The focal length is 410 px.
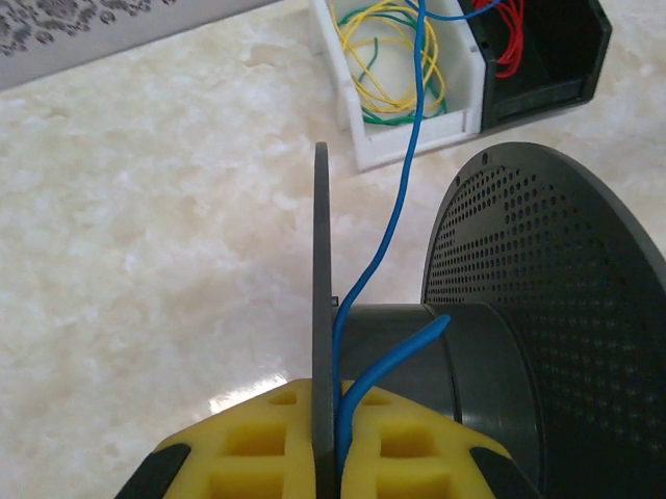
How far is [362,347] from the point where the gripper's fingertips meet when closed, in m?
0.041

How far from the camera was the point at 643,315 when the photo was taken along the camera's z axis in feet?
0.278

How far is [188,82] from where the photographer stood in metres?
0.418

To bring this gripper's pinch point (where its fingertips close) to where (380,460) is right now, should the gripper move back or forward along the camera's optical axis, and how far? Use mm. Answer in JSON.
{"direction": "back", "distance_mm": 33}

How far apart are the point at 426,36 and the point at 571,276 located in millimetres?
361

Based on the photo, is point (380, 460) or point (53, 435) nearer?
point (380, 460)

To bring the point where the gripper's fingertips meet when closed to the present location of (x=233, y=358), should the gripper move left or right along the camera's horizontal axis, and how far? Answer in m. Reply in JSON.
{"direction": "left", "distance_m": 0.085}

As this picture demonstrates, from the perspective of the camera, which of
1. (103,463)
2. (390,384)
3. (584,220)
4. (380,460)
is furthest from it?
(103,463)

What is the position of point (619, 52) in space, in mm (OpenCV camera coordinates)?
(318, -217, 438)

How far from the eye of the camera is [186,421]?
0.361 m

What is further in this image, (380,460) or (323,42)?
(323,42)

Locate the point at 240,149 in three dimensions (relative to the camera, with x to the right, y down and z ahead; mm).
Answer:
(-85, -103, 407)

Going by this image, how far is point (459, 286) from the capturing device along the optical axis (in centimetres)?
18.4

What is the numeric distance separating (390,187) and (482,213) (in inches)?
9.85

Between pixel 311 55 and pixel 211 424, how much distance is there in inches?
16.85

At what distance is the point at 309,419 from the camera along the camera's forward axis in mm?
72

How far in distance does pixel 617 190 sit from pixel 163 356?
1.545 ft

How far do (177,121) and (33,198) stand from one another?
0.157 m

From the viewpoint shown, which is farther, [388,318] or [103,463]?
[103,463]

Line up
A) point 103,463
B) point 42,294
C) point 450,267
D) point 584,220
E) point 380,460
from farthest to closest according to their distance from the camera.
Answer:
point 42,294, point 103,463, point 450,267, point 584,220, point 380,460

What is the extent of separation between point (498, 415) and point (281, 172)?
32.4 cm

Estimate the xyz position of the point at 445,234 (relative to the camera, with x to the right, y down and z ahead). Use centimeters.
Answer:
(5.8, -0.9, 19.7)

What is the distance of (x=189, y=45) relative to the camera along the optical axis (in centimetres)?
42.6

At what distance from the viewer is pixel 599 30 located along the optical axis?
356 millimetres

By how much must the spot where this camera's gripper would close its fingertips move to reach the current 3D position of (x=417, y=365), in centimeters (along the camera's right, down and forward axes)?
(2.8, 0.1, 3.5)

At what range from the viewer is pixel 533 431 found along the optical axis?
121 mm

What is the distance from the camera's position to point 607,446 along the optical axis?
9.7cm
